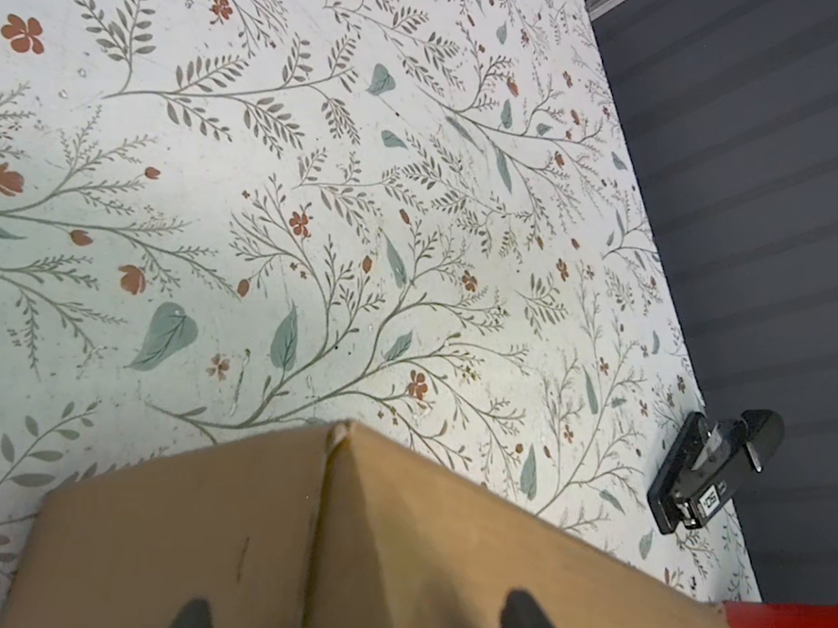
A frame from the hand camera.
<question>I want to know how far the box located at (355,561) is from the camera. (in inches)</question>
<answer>3.4 in</answer>
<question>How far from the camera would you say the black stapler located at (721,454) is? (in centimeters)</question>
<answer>51.0 cm</answer>
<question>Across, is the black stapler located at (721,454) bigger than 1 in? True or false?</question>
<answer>true</answer>
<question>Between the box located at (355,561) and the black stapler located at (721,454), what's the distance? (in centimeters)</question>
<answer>52.6 cm</answer>
